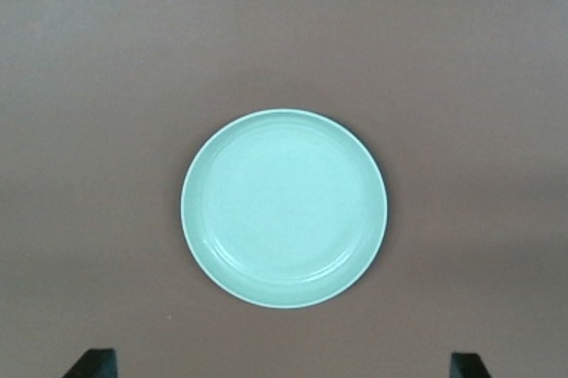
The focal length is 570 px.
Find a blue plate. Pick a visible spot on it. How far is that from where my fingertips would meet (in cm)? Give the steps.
Where the fingertips would meet: at (289, 365), depth ≈ 16.4 cm
Blue plate: at (285, 197), depth ≈ 56.2 cm
Forward = object depth - fingertip depth = 56.2 - 16.4 = 39.8 cm
Right of the fingertips ≈ -3.0 cm
Down from the fingertips ≈ -2.2 cm
Straight-line distance = √(forward² + right² + down²) = √(39.8² + (-3.0)² + (-2.2)²) = 40.0 cm
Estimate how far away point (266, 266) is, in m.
0.572
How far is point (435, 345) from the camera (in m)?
0.594
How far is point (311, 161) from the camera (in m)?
0.555
